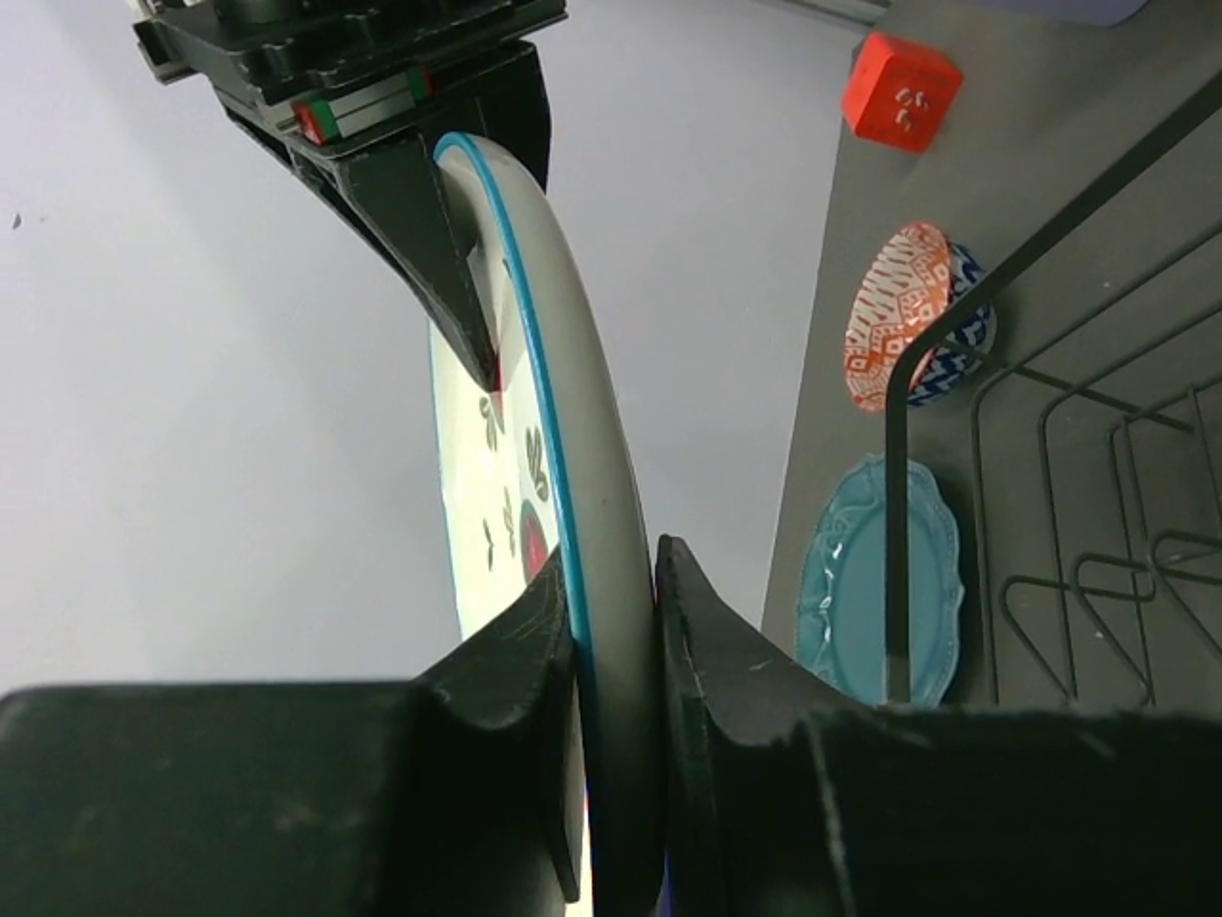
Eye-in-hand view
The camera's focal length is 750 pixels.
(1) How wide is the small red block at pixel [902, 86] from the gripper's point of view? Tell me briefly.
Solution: The physical width of the small red block at pixel [902, 86] comes out to 0.075m.
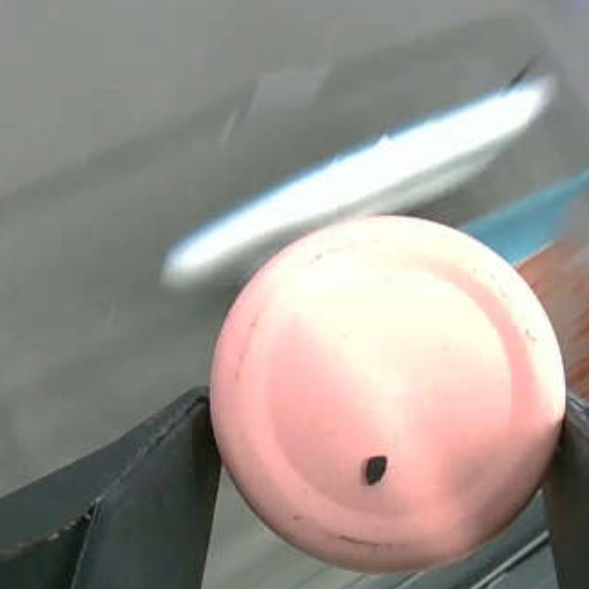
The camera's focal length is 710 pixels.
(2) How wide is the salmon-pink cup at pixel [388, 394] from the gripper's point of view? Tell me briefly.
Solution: The physical width of the salmon-pink cup at pixel [388, 394] comes out to 0.060m.
